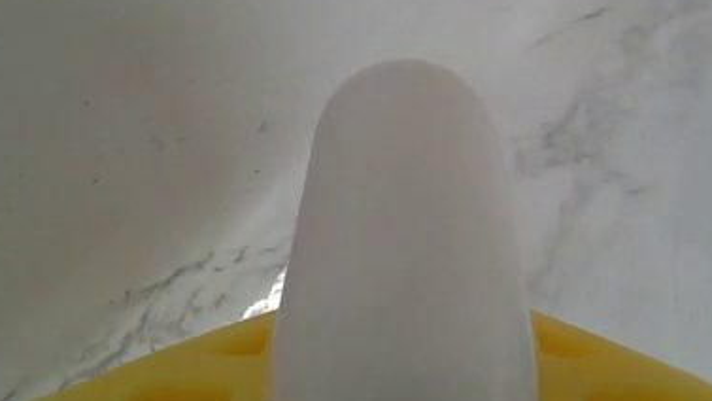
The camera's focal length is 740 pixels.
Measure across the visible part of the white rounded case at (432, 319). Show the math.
True size ≈ 2.3 cm
Edges: (276, 319), (531, 319)
Size in the image = 531 - 276 = 255 px
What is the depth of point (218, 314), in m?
0.12
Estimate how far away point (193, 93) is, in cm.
11.8
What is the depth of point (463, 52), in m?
0.15
